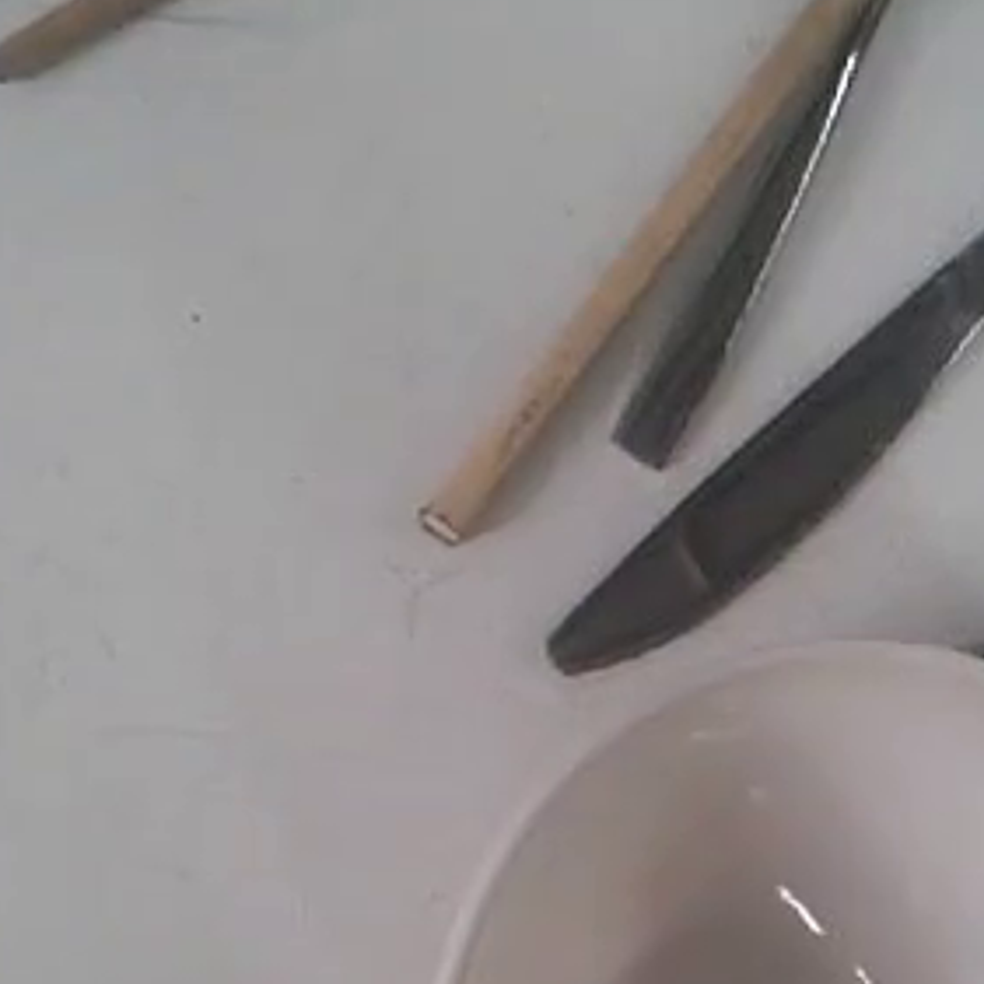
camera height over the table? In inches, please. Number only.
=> 9.4
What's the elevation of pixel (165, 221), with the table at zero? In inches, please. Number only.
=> 0.0
